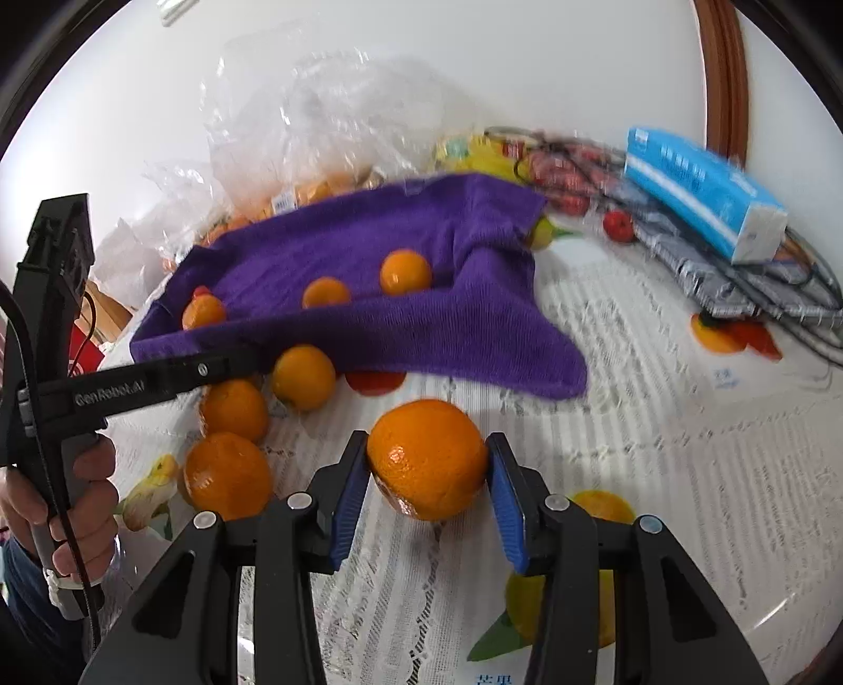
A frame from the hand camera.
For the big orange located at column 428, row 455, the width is 4 cm.
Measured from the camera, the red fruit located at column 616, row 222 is 21 cm away.
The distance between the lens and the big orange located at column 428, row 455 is 10 cm.
